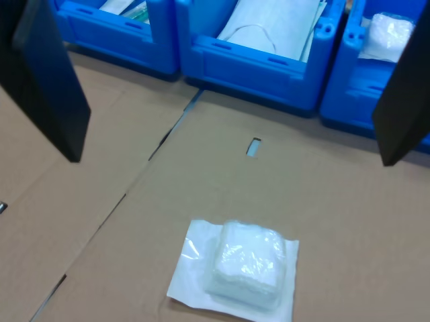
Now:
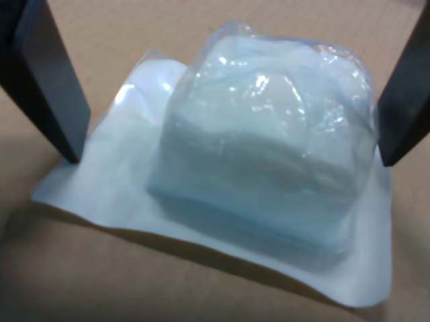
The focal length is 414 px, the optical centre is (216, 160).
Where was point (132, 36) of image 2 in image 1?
[181, 200]
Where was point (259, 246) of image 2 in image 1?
[247, 311]
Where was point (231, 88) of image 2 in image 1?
[234, 259]
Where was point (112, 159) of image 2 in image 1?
[189, 278]
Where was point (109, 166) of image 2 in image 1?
[189, 281]
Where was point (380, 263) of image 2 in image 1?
[289, 313]
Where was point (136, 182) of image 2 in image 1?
[200, 287]
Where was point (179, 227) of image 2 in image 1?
[219, 305]
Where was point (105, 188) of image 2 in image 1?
[190, 291]
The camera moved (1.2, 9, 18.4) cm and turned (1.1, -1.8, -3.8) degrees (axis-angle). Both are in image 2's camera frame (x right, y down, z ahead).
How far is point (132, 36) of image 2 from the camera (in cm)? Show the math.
Same point in image 1: (181, 200)
Lens distortion: small
Without the rotation = (181, 200) rotated by (-1.1, 1.8, 3.8) degrees = (191, 206)
Parallax in y = 206 - 36 = 170 px
Pixels from centre = 206 - 160 = 46 px
Depth = (focal length × move down - pixels from centre × move ahead) / parallax = (414 × 9 - 46 × 18.4) / 170 = (3726 - 846.4) / 170 = 2879.6 / 170 = 16.9 cm
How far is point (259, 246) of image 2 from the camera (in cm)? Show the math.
Same point in image 1: (247, 311)
Lens distortion: small
Without the rotation = (247, 311) rotated by (-1.1, 1.8, 3.8) degrees = (250, 323)
Parallax in y = 323 - 246 = 77 px
Pixels from centre = 323 - 160 = 163 px
Depth = (focal length × move down - pixels from centre × move ahead) / parallax = (414 × 9 - 163 × 18.4) / 77 = (3726 - 2999.2) / 77 = 726.8 / 77 = 9.4 cm
